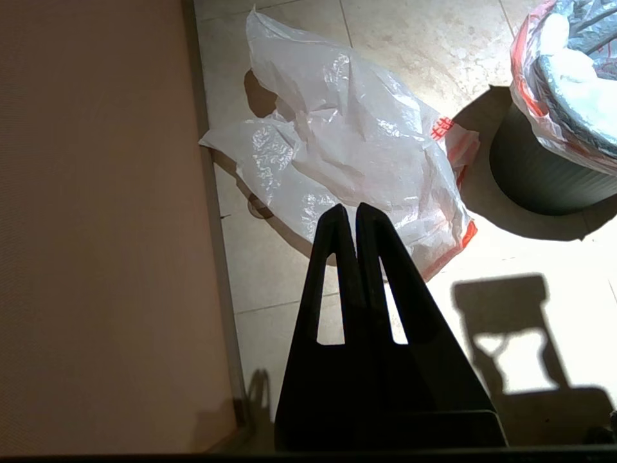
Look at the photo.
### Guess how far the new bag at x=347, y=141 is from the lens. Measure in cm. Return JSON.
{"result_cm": 59.5}

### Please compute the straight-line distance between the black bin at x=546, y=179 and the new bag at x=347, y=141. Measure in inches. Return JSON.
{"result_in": 11.0}

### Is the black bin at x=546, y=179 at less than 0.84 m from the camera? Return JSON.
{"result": true}

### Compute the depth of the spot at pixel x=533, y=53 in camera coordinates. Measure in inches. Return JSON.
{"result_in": 19.1}

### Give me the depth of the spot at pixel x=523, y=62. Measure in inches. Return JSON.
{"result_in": 19.2}

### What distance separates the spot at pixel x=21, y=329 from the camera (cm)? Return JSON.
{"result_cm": 24.2}

